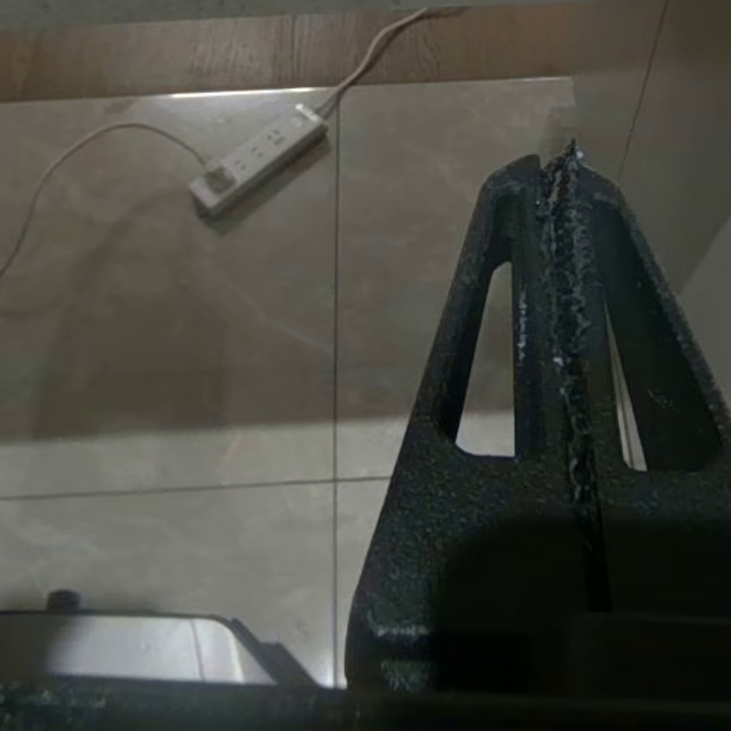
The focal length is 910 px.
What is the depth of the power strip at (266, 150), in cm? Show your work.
Actual size ≈ 21.1 cm
Edge pixels: (197, 203), (315, 114)
Size in pixels = √((315 - 197)² + (203 - 114)²) = 148 px
Depth = focal length · actual size / size in pixels = 910 · 21.1 / 148 = 129.7 cm
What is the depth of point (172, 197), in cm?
129.1
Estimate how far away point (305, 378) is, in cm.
115.6
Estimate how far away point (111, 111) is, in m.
1.369
